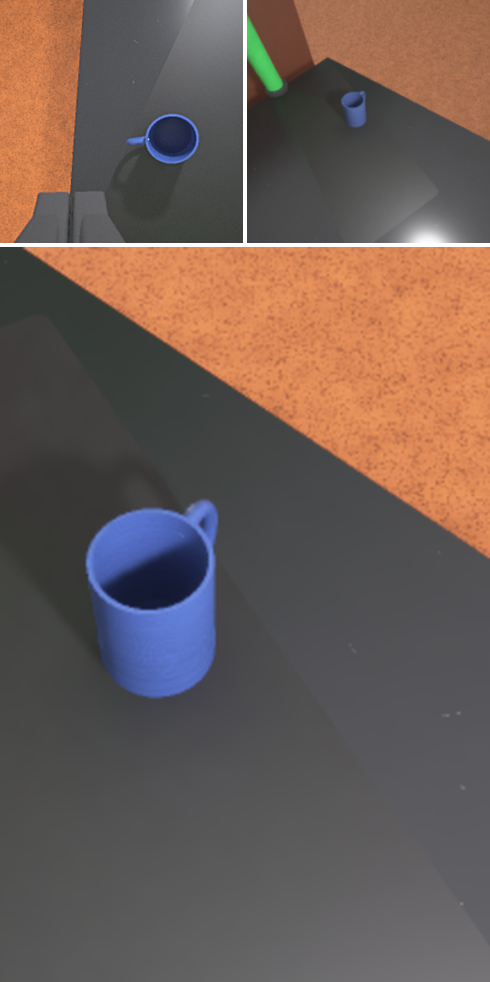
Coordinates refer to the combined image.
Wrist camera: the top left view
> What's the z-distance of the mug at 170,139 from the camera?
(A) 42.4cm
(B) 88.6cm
(A)
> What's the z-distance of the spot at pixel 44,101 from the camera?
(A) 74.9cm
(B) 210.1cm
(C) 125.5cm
(C)
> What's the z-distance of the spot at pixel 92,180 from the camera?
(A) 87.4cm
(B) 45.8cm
(B)
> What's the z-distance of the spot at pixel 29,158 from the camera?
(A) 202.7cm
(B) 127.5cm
(B)
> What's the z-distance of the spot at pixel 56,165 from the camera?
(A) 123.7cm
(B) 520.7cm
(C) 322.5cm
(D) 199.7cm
(A)
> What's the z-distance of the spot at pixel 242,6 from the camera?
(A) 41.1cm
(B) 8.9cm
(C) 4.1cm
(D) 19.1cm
(A)
